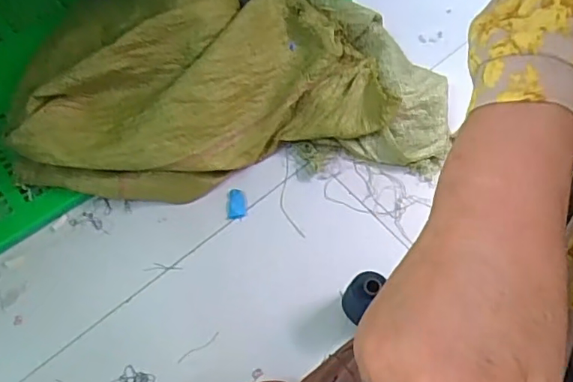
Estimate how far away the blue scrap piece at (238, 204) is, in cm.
86.2
